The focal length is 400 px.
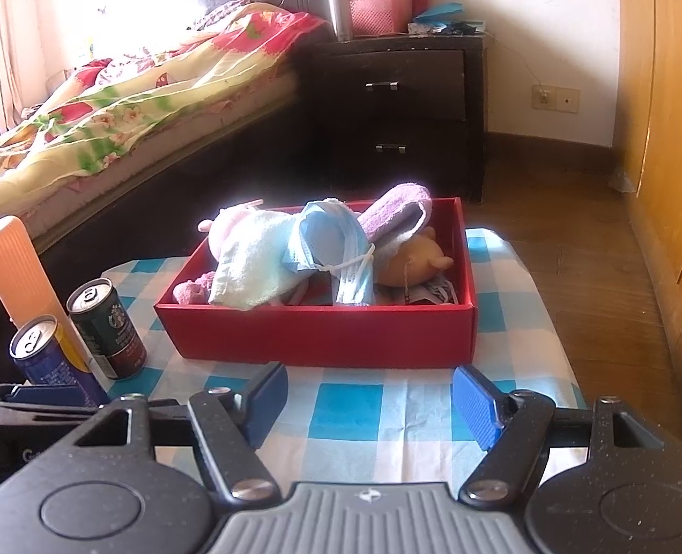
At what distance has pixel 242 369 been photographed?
358 millimetres

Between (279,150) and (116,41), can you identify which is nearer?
(279,150)

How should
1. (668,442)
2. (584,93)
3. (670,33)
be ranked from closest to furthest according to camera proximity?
(668,442)
(670,33)
(584,93)

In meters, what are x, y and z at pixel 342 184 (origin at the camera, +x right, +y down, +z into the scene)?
(0.004, -0.295, 1.261)

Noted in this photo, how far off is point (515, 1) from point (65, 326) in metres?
1.435

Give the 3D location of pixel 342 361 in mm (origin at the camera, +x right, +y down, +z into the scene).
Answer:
(1, 72, 336)

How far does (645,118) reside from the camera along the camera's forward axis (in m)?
0.729

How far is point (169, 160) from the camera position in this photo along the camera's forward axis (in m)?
0.761

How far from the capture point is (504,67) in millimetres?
1145

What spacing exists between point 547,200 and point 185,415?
1206 mm

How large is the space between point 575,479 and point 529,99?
56.18 inches

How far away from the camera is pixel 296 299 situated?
374 millimetres

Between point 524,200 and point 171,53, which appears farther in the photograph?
point 171,53

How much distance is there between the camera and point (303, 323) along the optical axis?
31.6 centimetres

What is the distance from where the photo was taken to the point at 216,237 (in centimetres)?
40.2

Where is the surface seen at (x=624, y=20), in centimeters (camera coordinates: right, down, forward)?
(83.3, -78.2, 78.2)

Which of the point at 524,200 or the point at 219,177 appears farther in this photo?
the point at 524,200

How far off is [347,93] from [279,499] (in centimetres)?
115.4

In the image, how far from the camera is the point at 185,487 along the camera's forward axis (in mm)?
55

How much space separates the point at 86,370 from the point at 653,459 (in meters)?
0.374

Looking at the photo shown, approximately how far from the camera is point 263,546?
0.045 m

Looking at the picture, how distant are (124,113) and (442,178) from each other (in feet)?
2.770

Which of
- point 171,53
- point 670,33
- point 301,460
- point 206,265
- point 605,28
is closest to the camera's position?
point 301,460
